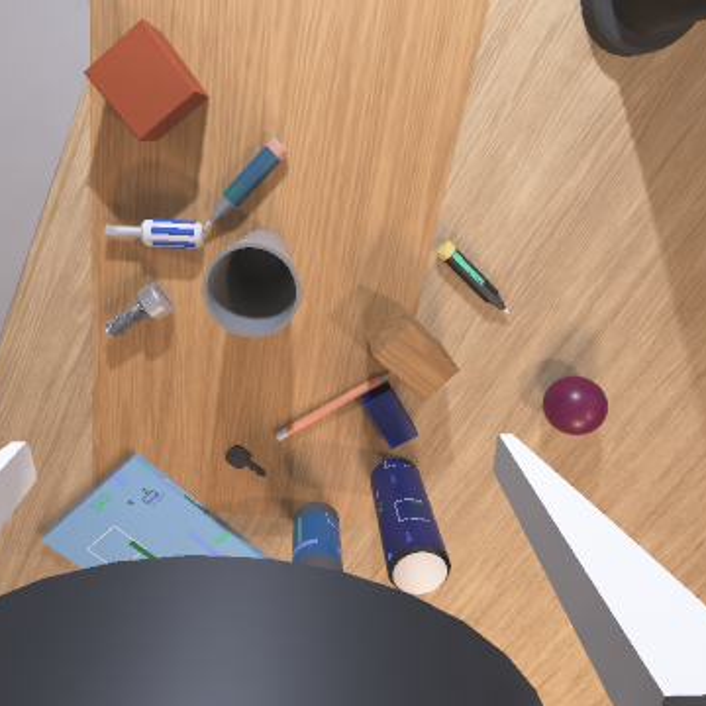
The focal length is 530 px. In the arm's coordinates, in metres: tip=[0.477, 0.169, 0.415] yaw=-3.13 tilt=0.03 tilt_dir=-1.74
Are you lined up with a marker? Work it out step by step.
Marker: at (250, 179)
Where the gripper would land: (294, 220)
Offset right in the image ~ -0.035 m
Offset up in the image ~ 0.034 m
Image right, in the arm's axes = (cos(yaw), sin(yaw)) = (cos(-3.13), sin(-3.13)) = (-1.000, -0.012)
Image up, in the arm's axes = (-sin(yaw), cos(yaw)) = (0.012, -1.000)
Move = offset right * image right + offset up * image up = -0.035 * (-1.000, -0.012) + 0.034 * (0.012, -1.000) = (0.035, -0.034) m
New position = tip + move = (0.477, 0.169) + (0.035, -0.034) = (0.512, 0.135) m
Length of the move = sqrt(0.035**2 + (-0.034)**2) = 0.049 m
Lined up (within 0.02 m)? 0.049 >= 0.02, so no
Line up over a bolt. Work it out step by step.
Bolt: at (150, 304)
Where the gripper would land: (294, 220)
Offset right in the image ~ -0.124 m
Offset up in the image ~ -0.066 m
Image right, in the arm's axes = (cos(yaw), sin(yaw)) = (cos(-3.13), sin(-3.13)) = (-1.000, -0.012)
Image up, in the arm's axes = (-sin(yaw), cos(yaw)) = (0.012, -1.000)
Move = offset right * image right + offset up * image up = -0.124 * (-1.000, -0.012) + (-0.066) * (0.012, -1.000) = (0.123, 0.067) m
New position = tip + move = (0.477, 0.169) + (0.123, 0.067) = (0.600, 0.236) m
Length of the move = sqrt(0.123**2 + 0.067**2) = 0.140 m
Lined up before the move (within 0.02 m)? 0.140 >= 0.02, so no
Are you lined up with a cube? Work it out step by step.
Cube: at (146, 83)
Where the gripper would land: (294, 220)
Offset right in the image ~ -0.100 m
Offset up in the image ~ 0.101 m
Image right, in the arm's axes = (cos(yaw), sin(yaw)) = (cos(-3.13), sin(-3.13)) = (-1.000, -0.012)
Image up, in the arm's axes = (-sin(yaw), cos(yaw)) = (0.012, -1.000)
Move = offset right * image right + offset up * image up = -0.100 * (-1.000, -0.012) + 0.101 * (0.012, -1.000) = (0.101, -0.100) m
New position = tip + move = (0.477, 0.169) + (0.101, -0.100) = (0.578, 0.069) m
Length of the move = sqrt(0.101**2 + (-0.100)**2) = 0.142 m
Lined up (within 0.02 m)? 0.142 >= 0.02, so no
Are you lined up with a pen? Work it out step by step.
Pen: at (330, 406)
Where the gripper would land: (294, 220)
Offset right in the image ~ 0.031 m
Offset up in the image ~ -0.177 m
Image right, in the arm's axes = (cos(yaw), sin(yaw)) = (cos(-3.13), sin(-3.13)) = (-1.000, -0.012)
Image up, in the arm's axes = (-sin(yaw), cos(yaw)) = (0.012, -1.000)
Move = offset right * image right + offset up * image up = 0.031 * (-1.000, -0.012) + (-0.177) * (0.012, -1.000) = (-0.033, 0.177) m
New position = tip + move = (0.477, 0.169) + (-0.033, 0.177) = (0.444, 0.346) m
Length of the move = sqrt((-0.033)**2 + 0.177**2) = 0.180 m
Lined up (within 0.02 m)? 0.180 >= 0.02, so no
